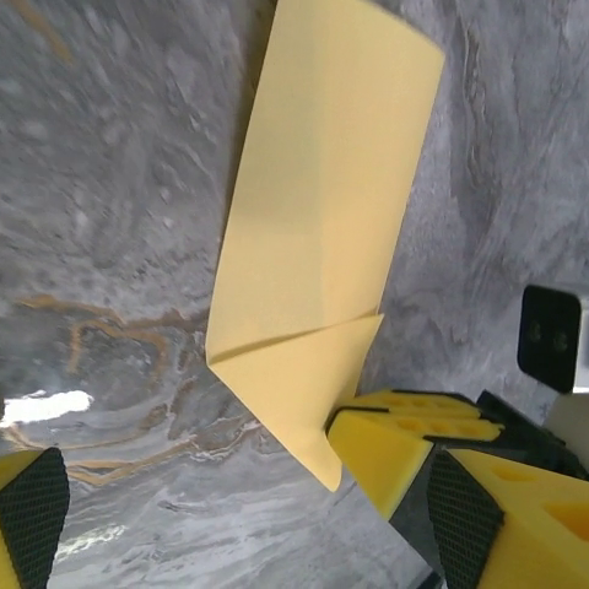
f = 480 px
Relative move from jaws to the yellow paper sheet at (350,79)? Answer in a sentence. Answer: Head 3.0 cm to the right, 6.8 cm up and 8.8 cm forward.
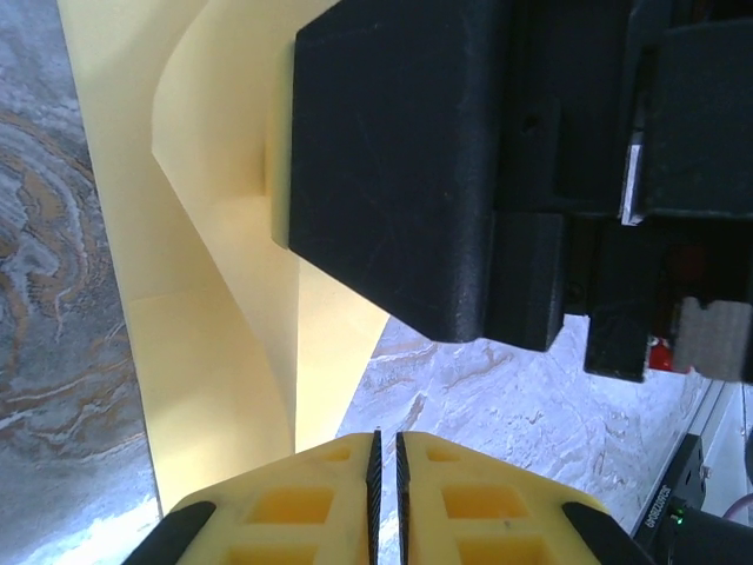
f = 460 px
Relative move from jaws to the yellow paper sheet at (252,344)? Answer in a sentence. Answer: Head 3.6 cm to the left, 0.5 cm up and 3.4 cm forward.
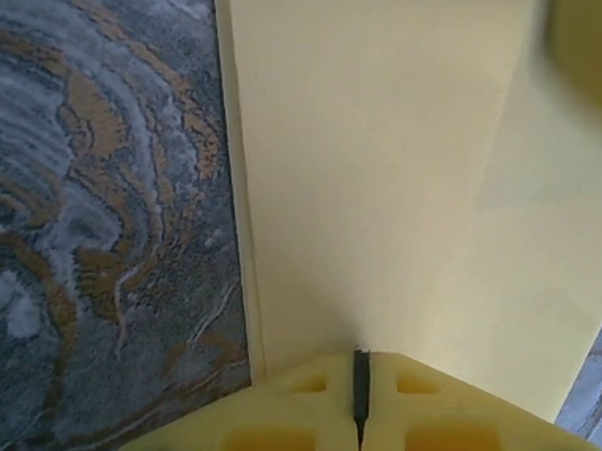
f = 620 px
Relative move from jaws to the yellow paper sheet at (438,213)? Answer in a sentence. Answer: Head 1.3 cm to the right, 2.0 cm up and 1.9 cm forward.
